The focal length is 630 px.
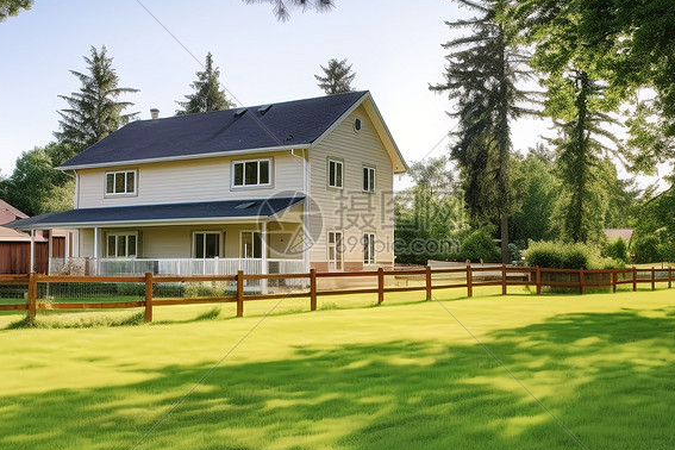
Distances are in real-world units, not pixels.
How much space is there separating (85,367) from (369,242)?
69.7 ft

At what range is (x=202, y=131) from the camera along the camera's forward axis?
1243 inches

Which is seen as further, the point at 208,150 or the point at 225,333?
the point at 208,150

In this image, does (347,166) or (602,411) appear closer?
(602,411)

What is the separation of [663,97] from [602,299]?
25.2 ft

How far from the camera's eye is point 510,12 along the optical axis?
66.9 feet

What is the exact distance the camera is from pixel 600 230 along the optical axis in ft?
130

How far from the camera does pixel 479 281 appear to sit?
25009 mm

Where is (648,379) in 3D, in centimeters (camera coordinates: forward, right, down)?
(827, 413, 205)

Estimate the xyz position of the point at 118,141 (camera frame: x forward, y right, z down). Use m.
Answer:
(34.36, -11.71, -4.50)

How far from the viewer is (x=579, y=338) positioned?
1206 cm

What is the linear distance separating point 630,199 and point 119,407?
19.4 m

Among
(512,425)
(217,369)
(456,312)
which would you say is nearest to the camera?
(512,425)

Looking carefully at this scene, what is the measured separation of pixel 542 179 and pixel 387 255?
43.0 metres

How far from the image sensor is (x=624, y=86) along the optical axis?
762 inches

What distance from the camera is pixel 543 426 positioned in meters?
6.04

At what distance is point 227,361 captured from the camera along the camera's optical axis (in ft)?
32.0

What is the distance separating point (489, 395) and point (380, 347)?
3987 millimetres

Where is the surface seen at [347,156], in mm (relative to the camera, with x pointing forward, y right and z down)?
(28493, 449, -3083)

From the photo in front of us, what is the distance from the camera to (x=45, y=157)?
2737 inches

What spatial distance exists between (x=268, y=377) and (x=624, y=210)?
17.2 m

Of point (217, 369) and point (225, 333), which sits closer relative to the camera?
point (217, 369)

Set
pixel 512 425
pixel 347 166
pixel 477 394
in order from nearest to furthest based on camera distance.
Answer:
pixel 512 425
pixel 477 394
pixel 347 166
